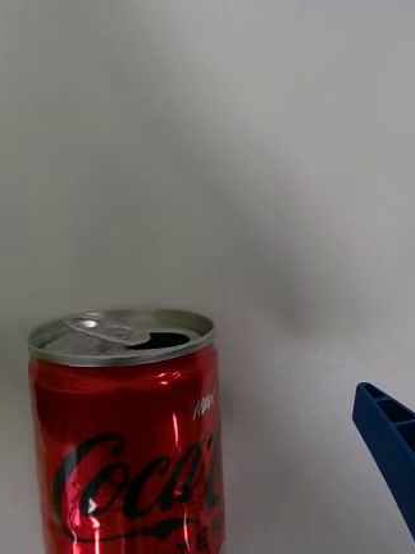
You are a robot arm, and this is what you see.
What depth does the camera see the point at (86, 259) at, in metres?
0.164 m
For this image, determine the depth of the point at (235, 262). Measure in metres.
0.168 m
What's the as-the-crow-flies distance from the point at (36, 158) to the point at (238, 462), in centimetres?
12.4 cm
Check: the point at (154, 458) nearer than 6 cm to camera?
nope
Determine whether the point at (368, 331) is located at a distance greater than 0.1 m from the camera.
yep
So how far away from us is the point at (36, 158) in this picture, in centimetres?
15.7 cm
